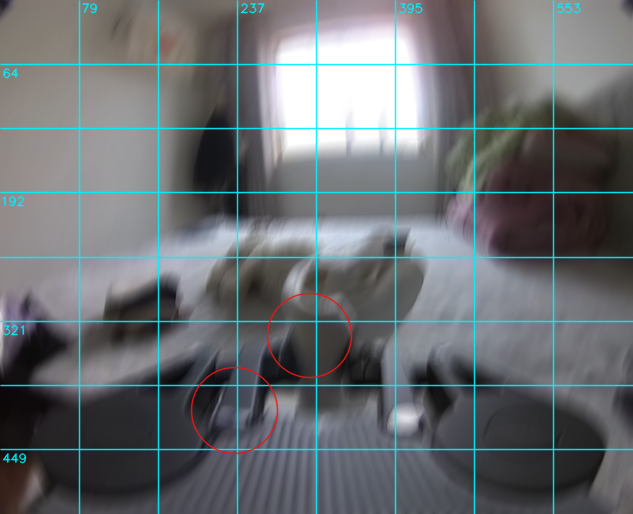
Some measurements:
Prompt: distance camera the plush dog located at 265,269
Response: 1.9 feet from the camera.

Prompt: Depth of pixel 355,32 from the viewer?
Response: Roughly 7.1 feet from the viewpoint.

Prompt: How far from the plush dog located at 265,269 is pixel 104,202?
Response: Best guess: 5.5 feet.

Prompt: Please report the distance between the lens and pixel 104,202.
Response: Depth: 5.0 feet.

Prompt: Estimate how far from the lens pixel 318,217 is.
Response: Somewhere near 8.5 feet.

